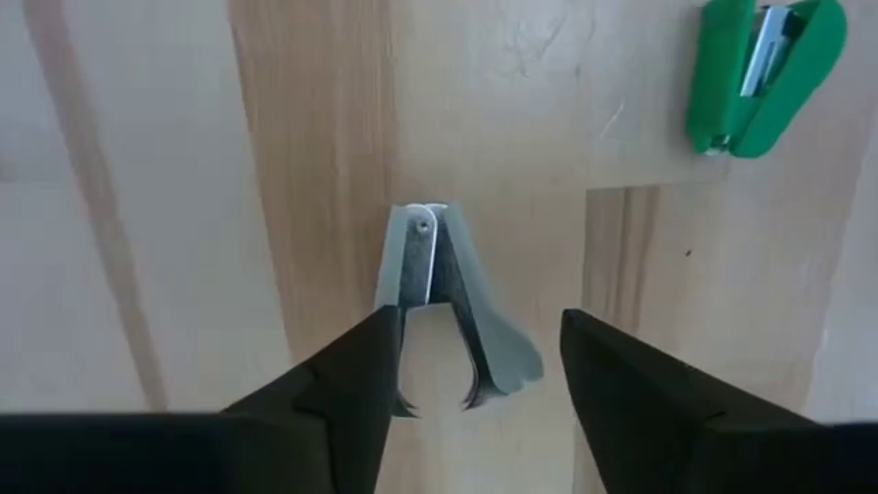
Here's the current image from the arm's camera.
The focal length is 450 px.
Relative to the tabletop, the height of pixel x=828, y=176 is zero millimetres.
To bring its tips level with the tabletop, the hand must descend twenty-two millimetres.
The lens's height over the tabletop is one hundred eighteen millimetres.
